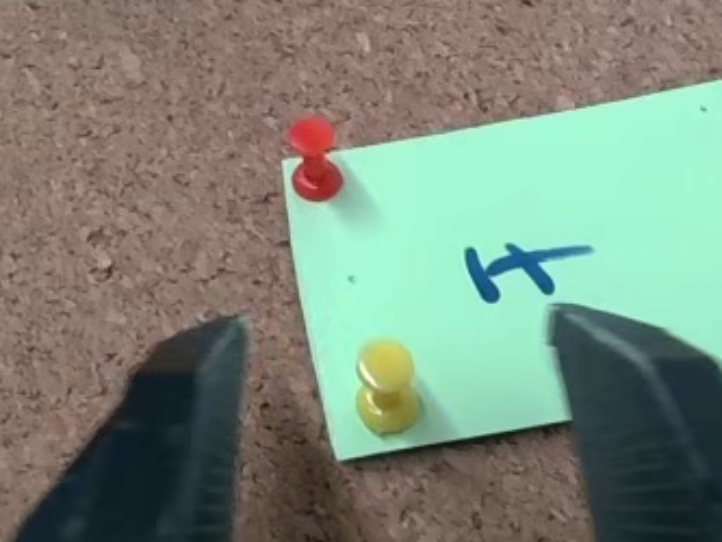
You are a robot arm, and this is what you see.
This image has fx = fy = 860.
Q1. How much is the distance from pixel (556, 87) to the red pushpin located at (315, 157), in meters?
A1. Roughly 0.04 m.

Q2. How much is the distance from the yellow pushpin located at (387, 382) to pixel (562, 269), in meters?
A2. Roughly 0.03 m.

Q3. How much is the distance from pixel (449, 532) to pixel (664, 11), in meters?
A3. Roughly 0.10 m.

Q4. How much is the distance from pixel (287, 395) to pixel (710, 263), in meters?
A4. Roughly 0.06 m.

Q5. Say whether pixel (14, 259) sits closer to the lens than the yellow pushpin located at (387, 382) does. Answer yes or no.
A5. No.

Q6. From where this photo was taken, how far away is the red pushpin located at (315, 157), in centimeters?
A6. Roughly 13 cm.

